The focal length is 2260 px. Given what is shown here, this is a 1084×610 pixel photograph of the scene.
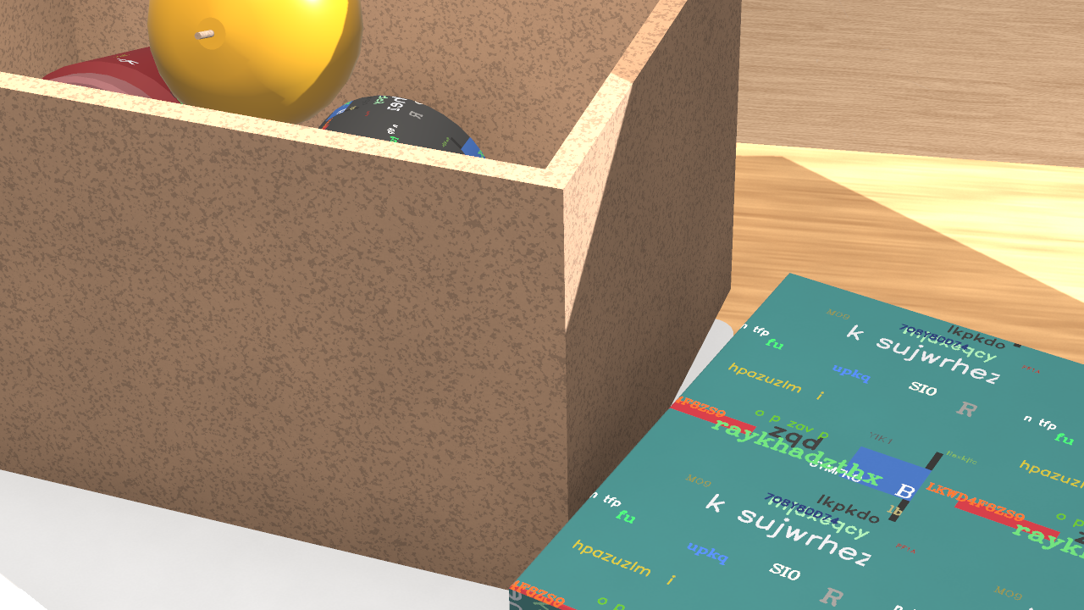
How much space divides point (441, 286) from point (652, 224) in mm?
103

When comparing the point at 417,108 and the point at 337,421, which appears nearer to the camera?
the point at 337,421

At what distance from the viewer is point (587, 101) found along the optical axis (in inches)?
35.15

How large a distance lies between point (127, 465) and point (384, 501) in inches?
4.04

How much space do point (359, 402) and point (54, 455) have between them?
13.8cm

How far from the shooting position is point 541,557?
2.362ft

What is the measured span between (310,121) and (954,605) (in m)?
0.376

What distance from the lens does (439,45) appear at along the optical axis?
903 millimetres

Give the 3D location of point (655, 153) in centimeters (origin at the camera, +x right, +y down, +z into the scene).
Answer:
(3.9, -5.2, 77.5)

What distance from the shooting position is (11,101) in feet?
2.422

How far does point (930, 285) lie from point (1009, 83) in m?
1.516

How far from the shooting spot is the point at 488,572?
0.784 m

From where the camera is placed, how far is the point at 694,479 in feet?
2.461

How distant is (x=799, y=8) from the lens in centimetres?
253.6

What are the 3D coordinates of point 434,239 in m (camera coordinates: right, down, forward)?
(-0.034, -0.021, 0.709)

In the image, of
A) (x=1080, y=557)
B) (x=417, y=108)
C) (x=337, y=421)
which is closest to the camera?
(x=1080, y=557)

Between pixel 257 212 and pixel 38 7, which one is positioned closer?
pixel 257 212

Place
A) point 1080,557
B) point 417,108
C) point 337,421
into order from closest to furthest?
1. point 1080,557
2. point 337,421
3. point 417,108

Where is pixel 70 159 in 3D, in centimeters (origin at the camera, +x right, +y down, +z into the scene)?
(-15.5, -4.8, 74.4)

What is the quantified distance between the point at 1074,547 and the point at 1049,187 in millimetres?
304

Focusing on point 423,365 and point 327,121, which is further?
point 327,121

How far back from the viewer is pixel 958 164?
1.007 m

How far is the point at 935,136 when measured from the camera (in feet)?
7.569
